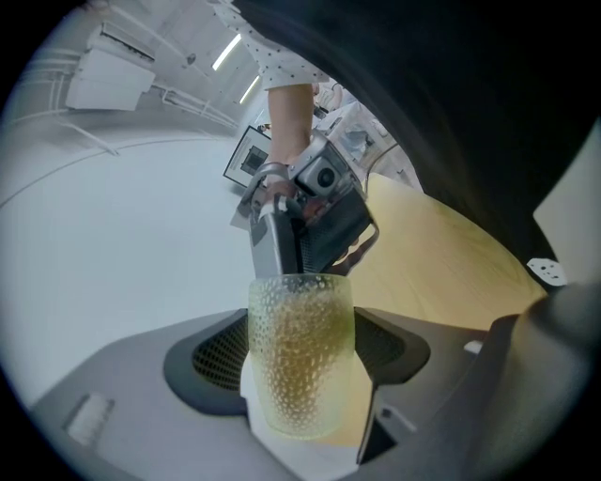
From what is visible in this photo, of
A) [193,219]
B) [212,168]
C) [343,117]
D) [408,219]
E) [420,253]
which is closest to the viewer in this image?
[420,253]

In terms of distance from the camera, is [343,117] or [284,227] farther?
[343,117]

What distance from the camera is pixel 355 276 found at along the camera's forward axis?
1.065ft

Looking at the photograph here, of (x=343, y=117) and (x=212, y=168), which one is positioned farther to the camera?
(x=212, y=168)

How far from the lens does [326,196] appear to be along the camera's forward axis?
139mm

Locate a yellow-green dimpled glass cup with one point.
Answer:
(299, 320)

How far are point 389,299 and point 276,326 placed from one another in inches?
10.37

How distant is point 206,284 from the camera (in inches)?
17.02

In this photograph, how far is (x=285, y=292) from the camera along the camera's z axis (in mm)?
68

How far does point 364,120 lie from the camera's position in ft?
2.605

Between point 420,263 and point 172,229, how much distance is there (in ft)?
2.649

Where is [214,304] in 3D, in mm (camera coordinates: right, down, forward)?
(-282, 212, 401)

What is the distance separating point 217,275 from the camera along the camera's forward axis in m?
0.487

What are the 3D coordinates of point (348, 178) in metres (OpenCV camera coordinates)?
(0.050, -0.064, 0.135)

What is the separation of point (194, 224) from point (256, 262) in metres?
0.673

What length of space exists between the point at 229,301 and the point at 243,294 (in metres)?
0.065

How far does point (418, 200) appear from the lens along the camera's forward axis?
25.9 centimetres

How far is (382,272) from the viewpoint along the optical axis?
0.897ft
